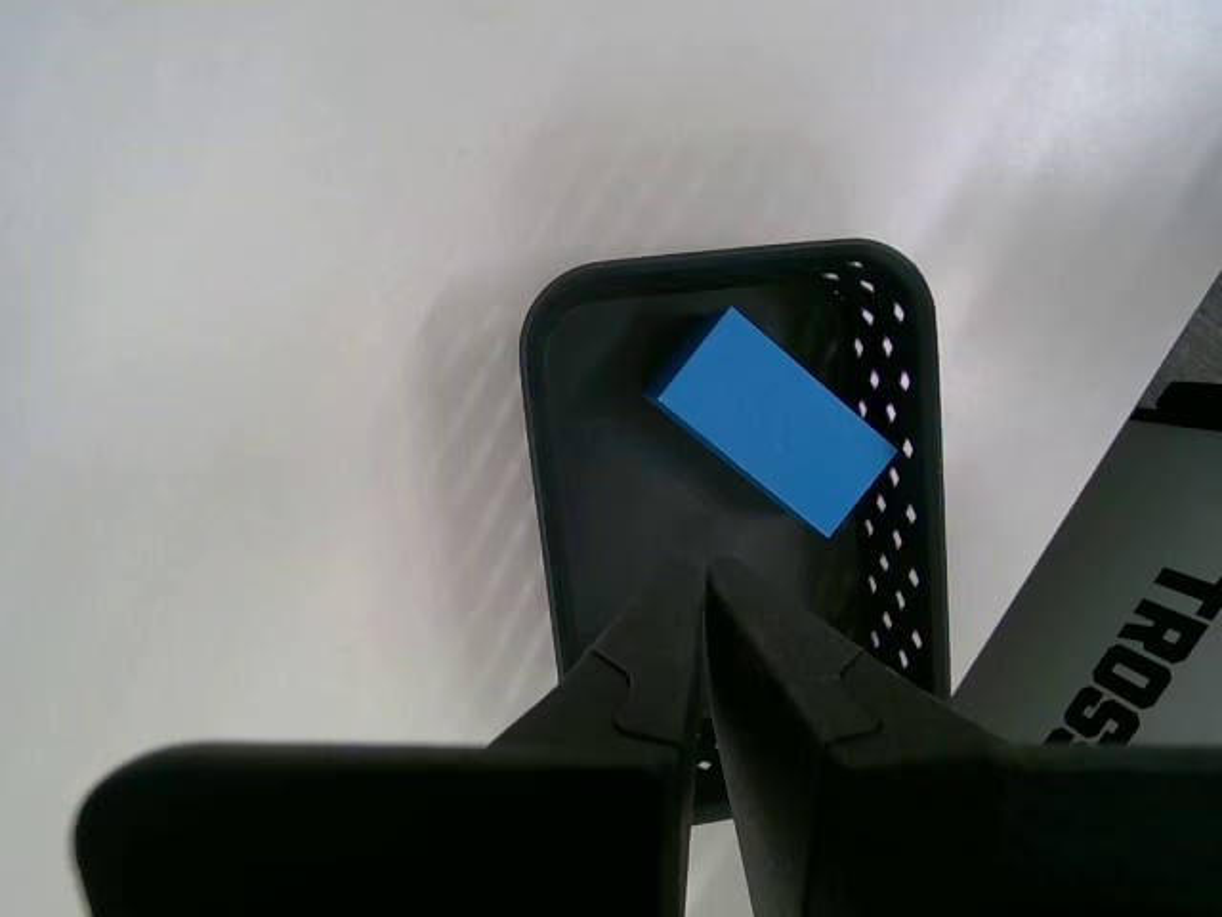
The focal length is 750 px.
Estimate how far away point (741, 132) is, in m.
0.288
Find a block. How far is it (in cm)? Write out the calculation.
Pixel: (772, 421)
Edges: (692, 354), (863, 491)
Span in pixels = √((863 − 692)² + (491 − 354)²) = 219 px
Real span ≈ 7.8 cm
Depth = focal length × real span ÷ span in pixels = 750 × 7.8 ÷ 219 = 26.7 cm
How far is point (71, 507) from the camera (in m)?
0.260
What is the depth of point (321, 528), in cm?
27.6
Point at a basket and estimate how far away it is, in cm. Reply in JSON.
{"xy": [543, 499], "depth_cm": 24.4}
